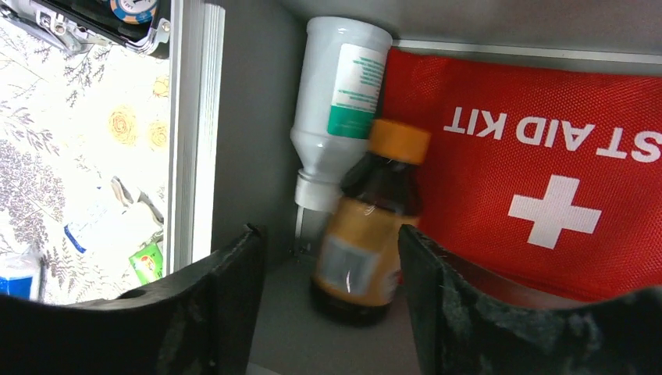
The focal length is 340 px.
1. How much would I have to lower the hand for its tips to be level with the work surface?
The drop is 75 millimetres.
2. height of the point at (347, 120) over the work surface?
It's 42 millimetres up.
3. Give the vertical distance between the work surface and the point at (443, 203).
It's 31 millimetres up.
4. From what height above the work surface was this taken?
The camera is at 211 millimetres.
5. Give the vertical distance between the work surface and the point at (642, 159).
Its height is 35 millimetres.
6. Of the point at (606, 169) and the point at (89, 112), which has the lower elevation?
It's the point at (89, 112).
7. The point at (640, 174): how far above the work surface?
It's 34 millimetres up.
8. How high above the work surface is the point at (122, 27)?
Its height is 34 millimetres.
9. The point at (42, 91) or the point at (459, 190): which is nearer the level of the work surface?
The point at (42, 91) is lower.
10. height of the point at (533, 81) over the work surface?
It's 28 millimetres up.
